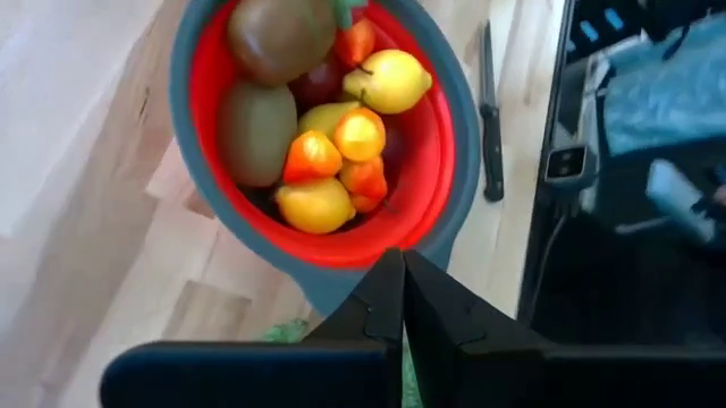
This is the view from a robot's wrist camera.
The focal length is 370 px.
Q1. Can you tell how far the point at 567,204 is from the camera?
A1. 41.3 cm

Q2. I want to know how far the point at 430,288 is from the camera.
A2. 7.8 cm

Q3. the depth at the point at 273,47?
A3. 19.3 cm

